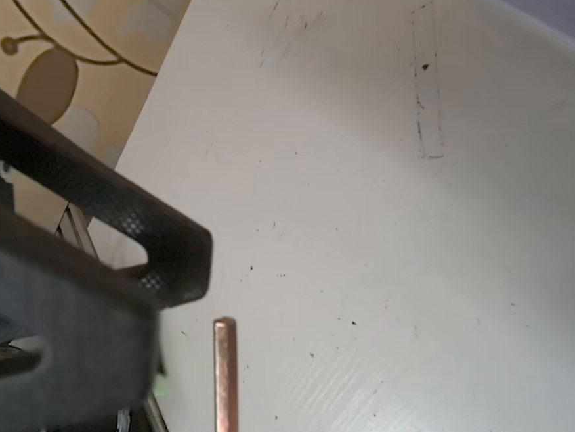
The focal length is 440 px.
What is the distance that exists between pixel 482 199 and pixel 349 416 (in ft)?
0.387

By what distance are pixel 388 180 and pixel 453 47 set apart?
2.71 inches

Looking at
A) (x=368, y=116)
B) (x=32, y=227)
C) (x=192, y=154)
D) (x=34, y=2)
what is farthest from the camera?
(x=34, y=2)

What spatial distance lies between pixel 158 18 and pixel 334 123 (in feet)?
1.171

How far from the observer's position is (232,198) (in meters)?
0.337

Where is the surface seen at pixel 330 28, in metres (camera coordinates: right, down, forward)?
(0.026, -0.114, 0.312)

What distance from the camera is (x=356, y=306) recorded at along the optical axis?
0.243m

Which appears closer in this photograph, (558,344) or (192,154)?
(558,344)

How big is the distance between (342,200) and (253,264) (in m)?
0.075

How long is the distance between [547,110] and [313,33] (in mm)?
163

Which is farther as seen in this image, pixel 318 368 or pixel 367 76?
pixel 367 76

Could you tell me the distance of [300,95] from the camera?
0.313m

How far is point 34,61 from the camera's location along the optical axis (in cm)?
48.0

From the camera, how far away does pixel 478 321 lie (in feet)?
0.667

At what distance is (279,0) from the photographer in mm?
356

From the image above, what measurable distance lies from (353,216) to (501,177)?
2.93 inches

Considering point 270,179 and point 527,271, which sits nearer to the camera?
point 527,271

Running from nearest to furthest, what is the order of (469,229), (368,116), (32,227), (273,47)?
(32,227)
(469,229)
(368,116)
(273,47)

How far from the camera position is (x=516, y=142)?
21.6cm

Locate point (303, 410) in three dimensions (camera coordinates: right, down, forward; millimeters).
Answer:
(8, 104, 246)

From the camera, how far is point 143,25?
533mm

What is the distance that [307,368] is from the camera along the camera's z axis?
252 mm

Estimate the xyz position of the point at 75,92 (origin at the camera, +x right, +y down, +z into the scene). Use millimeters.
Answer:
(-259, -140, 519)
